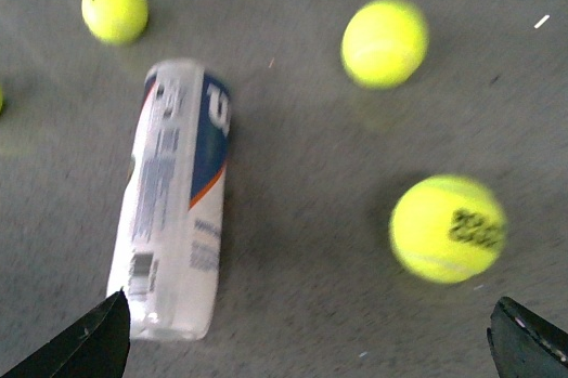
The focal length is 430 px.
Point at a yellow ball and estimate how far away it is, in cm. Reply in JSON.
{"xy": [447, 225], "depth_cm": 24.2}
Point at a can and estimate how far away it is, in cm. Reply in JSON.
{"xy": [165, 263], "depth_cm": 27.7}
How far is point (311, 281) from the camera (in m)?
0.32
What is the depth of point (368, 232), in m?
0.32
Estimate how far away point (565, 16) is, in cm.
36.3
